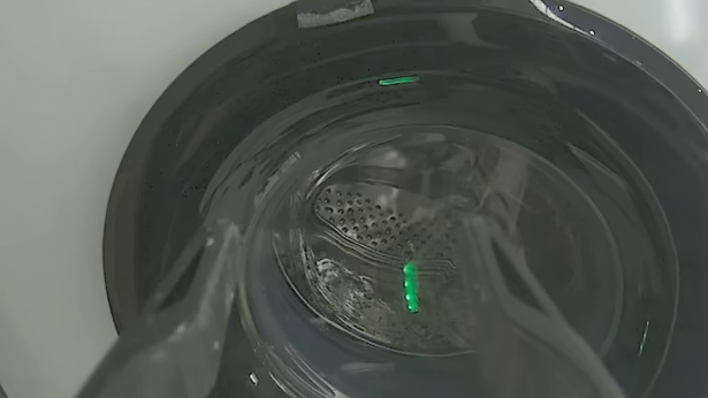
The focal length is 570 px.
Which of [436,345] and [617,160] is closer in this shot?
[617,160]

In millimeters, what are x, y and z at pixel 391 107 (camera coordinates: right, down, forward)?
(27, -62, 380)

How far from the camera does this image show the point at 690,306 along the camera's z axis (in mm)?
404

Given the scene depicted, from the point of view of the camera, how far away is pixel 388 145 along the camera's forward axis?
1.384 feet

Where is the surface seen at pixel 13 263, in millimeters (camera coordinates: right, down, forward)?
(-315, 60, 526)

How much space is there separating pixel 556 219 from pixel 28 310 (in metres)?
0.491

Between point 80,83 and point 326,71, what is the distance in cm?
20.6

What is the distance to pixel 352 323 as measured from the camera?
21.60 inches

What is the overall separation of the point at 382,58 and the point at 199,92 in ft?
0.439

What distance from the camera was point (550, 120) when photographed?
0.360m

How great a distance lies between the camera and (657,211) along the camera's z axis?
0.378 metres

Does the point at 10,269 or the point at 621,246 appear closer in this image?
the point at 621,246

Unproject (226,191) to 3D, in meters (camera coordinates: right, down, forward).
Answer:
(-0.097, -0.006, 0.437)

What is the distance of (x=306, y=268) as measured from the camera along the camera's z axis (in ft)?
1.724

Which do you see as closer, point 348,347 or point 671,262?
point 671,262

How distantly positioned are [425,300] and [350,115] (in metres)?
0.216

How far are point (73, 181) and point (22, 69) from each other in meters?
0.096

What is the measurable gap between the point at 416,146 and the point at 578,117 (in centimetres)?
12.2

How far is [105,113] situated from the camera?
445 mm

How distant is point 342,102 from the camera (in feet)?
1.248

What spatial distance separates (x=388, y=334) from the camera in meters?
0.549
